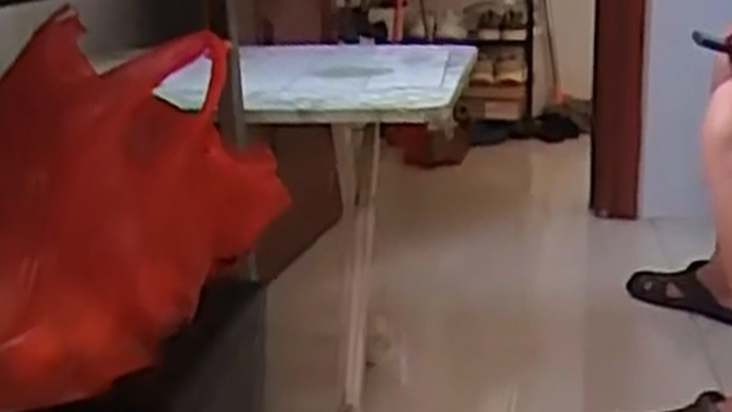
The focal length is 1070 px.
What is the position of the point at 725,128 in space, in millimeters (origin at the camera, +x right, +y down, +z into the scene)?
(437, -94, 1313)

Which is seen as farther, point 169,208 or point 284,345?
point 284,345

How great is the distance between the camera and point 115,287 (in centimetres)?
86.1

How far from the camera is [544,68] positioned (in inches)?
114.47

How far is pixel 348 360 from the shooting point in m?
1.76

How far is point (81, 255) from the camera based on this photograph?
83.3 centimetres

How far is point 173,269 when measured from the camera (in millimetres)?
913

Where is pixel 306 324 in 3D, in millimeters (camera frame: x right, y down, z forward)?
(-96, 187, 1707)

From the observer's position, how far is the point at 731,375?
198.9 centimetres

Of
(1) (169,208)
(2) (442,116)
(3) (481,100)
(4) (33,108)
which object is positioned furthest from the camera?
(3) (481,100)

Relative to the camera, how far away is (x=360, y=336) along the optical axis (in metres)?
1.76

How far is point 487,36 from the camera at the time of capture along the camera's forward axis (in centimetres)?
277.6

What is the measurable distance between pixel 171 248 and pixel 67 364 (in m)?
0.13

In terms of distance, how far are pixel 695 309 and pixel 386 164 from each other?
3.362 feet

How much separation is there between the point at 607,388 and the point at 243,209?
4.205 feet

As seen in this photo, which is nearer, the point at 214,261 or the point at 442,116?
the point at 214,261

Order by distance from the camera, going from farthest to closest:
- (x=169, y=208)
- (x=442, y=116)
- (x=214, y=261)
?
(x=442, y=116)
(x=214, y=261)
(x=169, y=208)

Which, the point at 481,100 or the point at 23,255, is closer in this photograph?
the point at 23,255

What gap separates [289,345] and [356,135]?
0.38 meters

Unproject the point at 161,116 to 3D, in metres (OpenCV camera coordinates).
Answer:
(-0.174, -0.076, 0.907)

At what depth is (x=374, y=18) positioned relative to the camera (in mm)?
2800

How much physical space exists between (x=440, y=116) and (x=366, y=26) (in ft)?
5.20

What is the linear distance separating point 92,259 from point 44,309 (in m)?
0.05
